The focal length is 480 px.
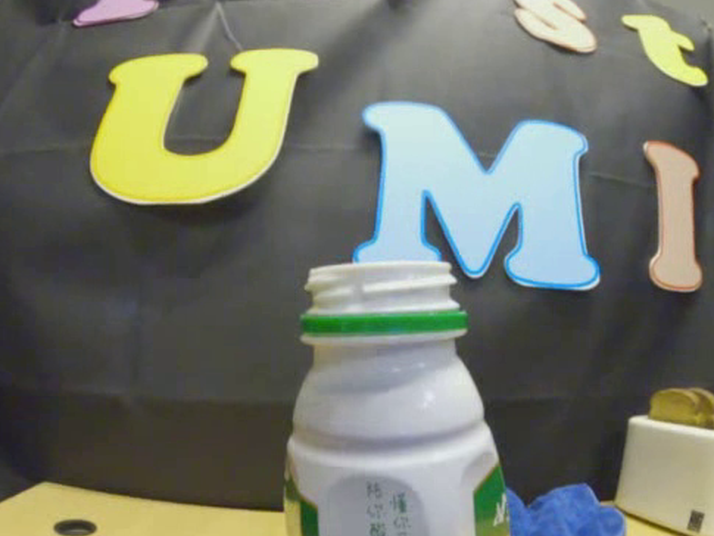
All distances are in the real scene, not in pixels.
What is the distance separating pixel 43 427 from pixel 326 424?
0.695 meters

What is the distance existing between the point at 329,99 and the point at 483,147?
10.07 inches

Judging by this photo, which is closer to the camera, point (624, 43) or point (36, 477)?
point (36, 477)

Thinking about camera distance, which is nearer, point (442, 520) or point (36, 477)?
point (442, 520)

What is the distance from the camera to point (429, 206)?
666mm

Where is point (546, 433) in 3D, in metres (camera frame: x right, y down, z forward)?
(0.270, 0.260, 0.588)

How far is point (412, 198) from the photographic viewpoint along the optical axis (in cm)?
66.8

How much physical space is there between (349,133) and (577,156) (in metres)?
0.373

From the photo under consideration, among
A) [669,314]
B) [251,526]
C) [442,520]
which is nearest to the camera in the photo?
[442,520]

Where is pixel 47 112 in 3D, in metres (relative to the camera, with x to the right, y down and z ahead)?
(-0.570, -0.355, 0.695)

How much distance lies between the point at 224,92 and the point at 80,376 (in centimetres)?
54.1

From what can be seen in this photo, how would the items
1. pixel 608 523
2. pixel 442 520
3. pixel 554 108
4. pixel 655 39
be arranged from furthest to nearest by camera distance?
pixel 655 39, pixel 554 108, pixel 608 523, pixel 442 520

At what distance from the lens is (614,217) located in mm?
684

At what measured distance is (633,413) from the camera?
0.600 m

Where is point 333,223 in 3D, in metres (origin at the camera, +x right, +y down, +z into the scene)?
(-0.033, -0.072, 0.652)

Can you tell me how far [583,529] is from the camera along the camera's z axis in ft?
1.357

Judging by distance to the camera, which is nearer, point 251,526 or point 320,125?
point 251,526

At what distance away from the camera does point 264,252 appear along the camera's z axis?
0.636 metres

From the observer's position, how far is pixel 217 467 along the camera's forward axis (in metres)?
0.556

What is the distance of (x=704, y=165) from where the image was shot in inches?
29.01

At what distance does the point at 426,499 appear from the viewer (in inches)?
3.13

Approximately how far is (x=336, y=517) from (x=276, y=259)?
566 millimetres

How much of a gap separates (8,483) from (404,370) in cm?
80.2
